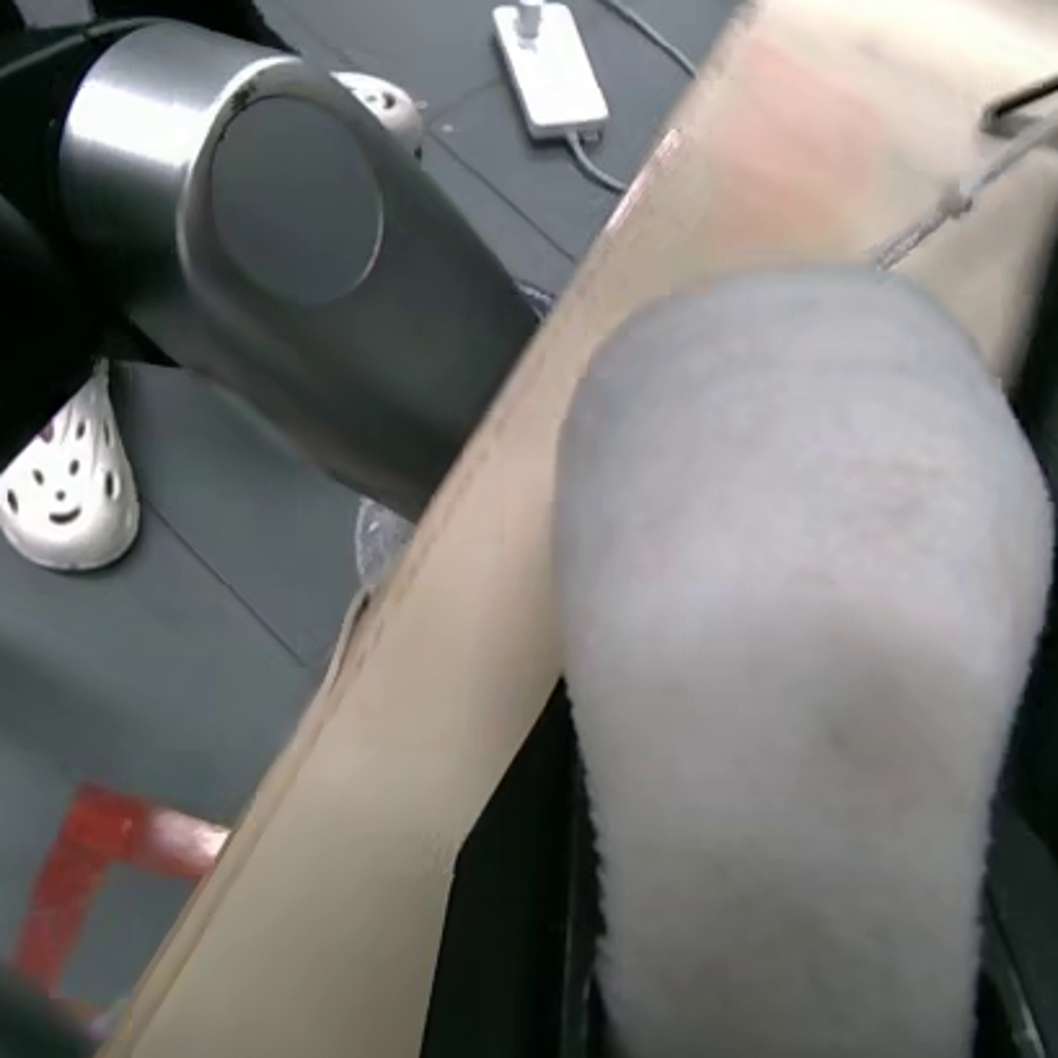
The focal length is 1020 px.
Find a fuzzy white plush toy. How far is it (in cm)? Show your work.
Location: (798, 699)
Edge pixels: (575, 716), (1015, 716)
Size in the image = 1015 − 575 = 440 px
Real size ≈ 2.6 cm
Depth = focal length × real size / size in the image = 1020 × 2.6 / 440 = 6.0 cm
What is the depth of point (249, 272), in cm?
26.7
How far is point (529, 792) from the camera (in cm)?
7.3
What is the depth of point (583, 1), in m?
1.074
